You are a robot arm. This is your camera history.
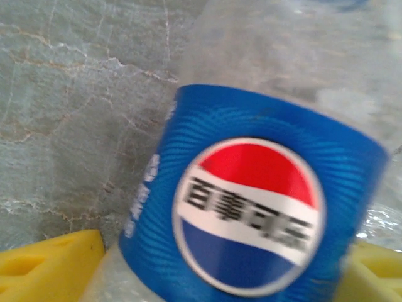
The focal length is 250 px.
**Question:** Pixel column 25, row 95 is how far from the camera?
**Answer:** 87 mm

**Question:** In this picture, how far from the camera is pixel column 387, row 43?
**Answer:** 117 mm

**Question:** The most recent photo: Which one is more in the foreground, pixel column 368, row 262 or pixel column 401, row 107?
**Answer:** pixel column 368, row 262

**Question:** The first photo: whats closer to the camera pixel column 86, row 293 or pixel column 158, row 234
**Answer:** pixel column 158, row 234

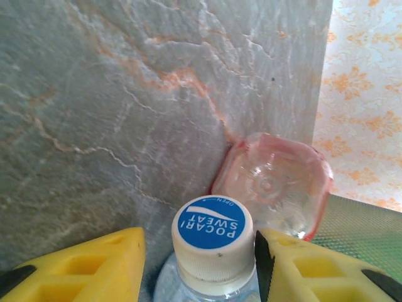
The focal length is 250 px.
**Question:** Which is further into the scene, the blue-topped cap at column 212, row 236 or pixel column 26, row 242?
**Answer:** the blue-topped cap at column 212, row 236

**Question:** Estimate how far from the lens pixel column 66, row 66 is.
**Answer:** 60 mm

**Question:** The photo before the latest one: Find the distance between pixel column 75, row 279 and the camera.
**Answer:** 79 mm

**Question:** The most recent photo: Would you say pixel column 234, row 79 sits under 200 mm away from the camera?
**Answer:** yep

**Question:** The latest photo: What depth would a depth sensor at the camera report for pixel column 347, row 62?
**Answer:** 360 mm

